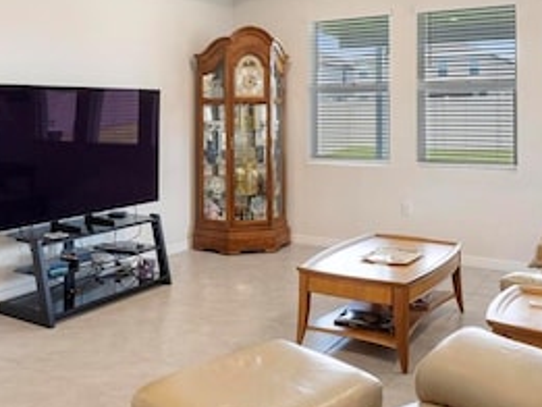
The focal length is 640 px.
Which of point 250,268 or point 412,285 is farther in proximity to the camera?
point 250,268

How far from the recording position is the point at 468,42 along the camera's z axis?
5430 millimetres

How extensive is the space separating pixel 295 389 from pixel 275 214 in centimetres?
392

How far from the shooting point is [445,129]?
18.6 feet

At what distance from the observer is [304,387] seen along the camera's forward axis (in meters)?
2.18

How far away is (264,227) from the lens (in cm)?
596

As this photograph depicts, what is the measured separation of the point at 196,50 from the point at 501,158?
2887mm

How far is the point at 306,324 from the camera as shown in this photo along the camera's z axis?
357 centimetres

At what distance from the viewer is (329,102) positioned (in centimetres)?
620

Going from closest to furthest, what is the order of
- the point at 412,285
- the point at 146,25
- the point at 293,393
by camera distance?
the point at 293,393 < the point at 412,285 < the point at 146,25

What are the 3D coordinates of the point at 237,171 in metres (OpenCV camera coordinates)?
(-0.31, -0.31, 5.89)

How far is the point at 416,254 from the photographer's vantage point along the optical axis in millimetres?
3917

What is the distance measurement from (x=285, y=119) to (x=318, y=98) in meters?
0.38

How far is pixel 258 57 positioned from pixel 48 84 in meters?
2.03

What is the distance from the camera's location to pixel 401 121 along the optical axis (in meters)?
5.77

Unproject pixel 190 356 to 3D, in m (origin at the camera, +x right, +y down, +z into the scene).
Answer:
(-0.44, 0.80, 3.55)

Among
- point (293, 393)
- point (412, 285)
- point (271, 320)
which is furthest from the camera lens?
point (271, 320)

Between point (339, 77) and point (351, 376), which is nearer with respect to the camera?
point (351, 376)

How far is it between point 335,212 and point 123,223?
7.44 feet

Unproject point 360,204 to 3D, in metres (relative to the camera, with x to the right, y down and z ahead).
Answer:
(0.82, -0.01, 6.04)

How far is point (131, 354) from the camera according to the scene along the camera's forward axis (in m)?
3.55

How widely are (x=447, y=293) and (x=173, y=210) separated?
8.70 feet

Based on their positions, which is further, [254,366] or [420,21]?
[420,21]
